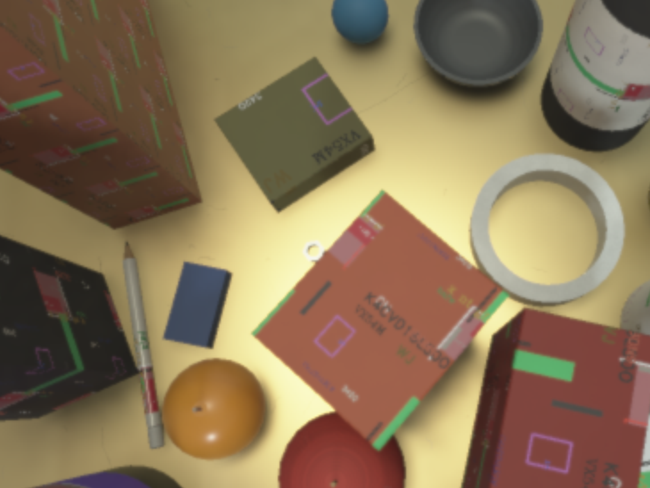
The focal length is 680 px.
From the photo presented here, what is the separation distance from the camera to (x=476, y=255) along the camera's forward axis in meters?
0.429

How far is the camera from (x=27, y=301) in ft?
1.198

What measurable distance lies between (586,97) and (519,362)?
0.606 feet

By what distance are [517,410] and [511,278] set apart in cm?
14.7

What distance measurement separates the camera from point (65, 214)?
493 mm

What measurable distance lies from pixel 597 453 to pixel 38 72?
0.913 ft

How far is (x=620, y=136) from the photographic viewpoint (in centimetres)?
42.3

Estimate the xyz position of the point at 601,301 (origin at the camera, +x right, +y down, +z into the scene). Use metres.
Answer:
(0.182, 0.038, 0.428)

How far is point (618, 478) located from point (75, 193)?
32.5cm

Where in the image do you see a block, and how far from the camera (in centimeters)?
[198,305], 45.1 centimeters

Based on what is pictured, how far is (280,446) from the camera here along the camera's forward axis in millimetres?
439

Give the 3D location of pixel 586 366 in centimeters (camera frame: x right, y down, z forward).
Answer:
(11.3, 5.3, 28.2)

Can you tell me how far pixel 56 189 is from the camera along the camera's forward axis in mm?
401

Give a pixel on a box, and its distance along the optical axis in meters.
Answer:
[296, 134], 0.454 meters

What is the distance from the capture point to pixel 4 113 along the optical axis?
315mm

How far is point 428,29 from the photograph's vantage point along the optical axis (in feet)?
1.547
